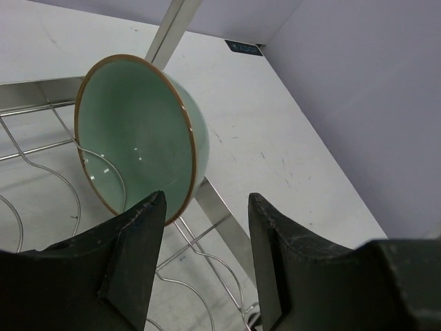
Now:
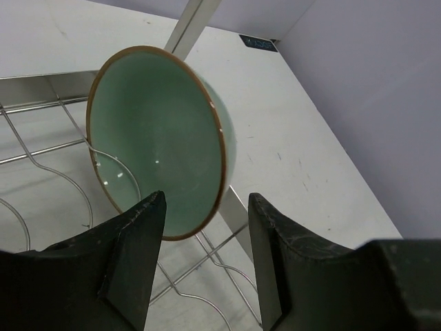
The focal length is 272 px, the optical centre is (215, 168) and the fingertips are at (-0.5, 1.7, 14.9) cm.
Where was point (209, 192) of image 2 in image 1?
[184, 185]
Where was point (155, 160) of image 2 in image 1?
[138, 157]
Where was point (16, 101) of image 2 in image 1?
[9, 105]
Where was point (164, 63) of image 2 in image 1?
[142, 70]
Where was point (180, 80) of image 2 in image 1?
[158, 83]
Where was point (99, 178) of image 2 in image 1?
[87, 174]
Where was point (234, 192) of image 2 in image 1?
[213, 188]
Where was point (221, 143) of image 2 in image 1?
[192, 141]
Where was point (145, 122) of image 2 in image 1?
[128, 122]
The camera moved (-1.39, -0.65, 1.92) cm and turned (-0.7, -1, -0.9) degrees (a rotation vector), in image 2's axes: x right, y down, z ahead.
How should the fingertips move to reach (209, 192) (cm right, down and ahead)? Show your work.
Match in image 1: (184, 185)
Lens distortion: small
Without the rotation = (184, 185) rotated by (0.7, 1, 0.9) degrees = (189, 181)
Shift in x = 189 − 209 = -20 px
Pixels from centre = 189 − 215 = -26 px
Depth = (focal length × move right − pixels from centre × move ahead) / shift = (272 × (-1.39) − (-26) × 1.92) / (-20) = (-378.08 − (-49.92)) / (-20) = -328.16 / (-20) = 16.4 cm
Right of the camera = (x − centre x) × depth / focal length = (209 − 215) × 16.4 / 272 = -0.4 cm
Down from the camera = (y − centre y) × depth / focal length = (192 − 168) × 16.4 / 272 = 1.4 cm
From the fingertips = (right, down, depth) − fingertips = (-0.4, 1.4, 16.4) − (-0.5, 1.7, 14.9) = (0.1, -0.3, 1.5) cm
Would closing now pinch that exact spot? maybe
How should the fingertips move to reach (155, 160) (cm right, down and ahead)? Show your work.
Match in image 1: (138, 157)
Lens distortion: small
Without the rotation = (138, 157) rotated by (0.7, 1, 0.9) degrees = (143, 153)
Shift in x = 143 − 155 = -12 px
Pixels from centre = 143 − 215 = -72 px
Depth = (focal length × move right − pixels from centre × move ahead) / shift = (272 × (-1.39) − (-72) × 1.92) / (-12) = (-378.08 − (-138.24)) / (-12) = -239.84 / (-12) = 20.0 cm
Right of the camera = (x − centre x) × depth / focal length = (155 − 215) × 20.0 / 272 = -4.4 cm
Down from the camera = (y − centre y) × depth / focal length = (160 − 168) × 20.0 / 272 = -0.6 cm
From the fingertips = (right, down, depth) − fingertips = (-4.4, -0.6, 20.0) − (-0.5, 1.7, 14.9) = (-3.9, -2.3, 5.1) cm
Would closing now pinch that exact spot? no
